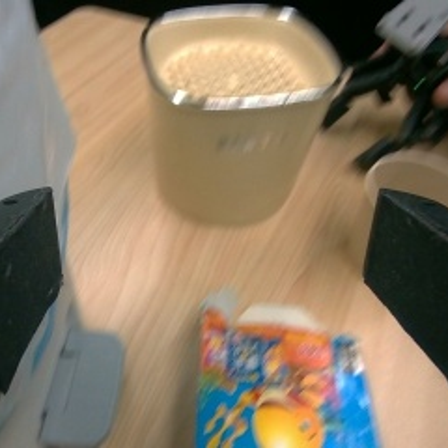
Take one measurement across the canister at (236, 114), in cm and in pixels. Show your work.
True span ≈ 12.3 cm
Opposite edges: (154, 120), (326, 109)
Span in pixels = √((326 - 154)² + (120 - 109)²) = 172 px
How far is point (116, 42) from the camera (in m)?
0.579
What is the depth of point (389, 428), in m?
0.255
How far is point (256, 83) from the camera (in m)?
0.324
